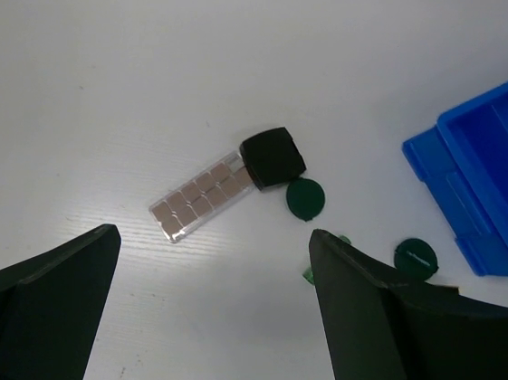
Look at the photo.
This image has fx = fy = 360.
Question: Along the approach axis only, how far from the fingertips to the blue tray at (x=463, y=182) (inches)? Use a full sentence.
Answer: Projected onto the approach axis, the distance from the fingertips to the blue tray at (x=463, y=182) comes to 6.7 in.

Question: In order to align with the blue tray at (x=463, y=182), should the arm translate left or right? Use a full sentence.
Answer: Compared with the jaws, the blue tray at (x=463, y=182) is off to the right.

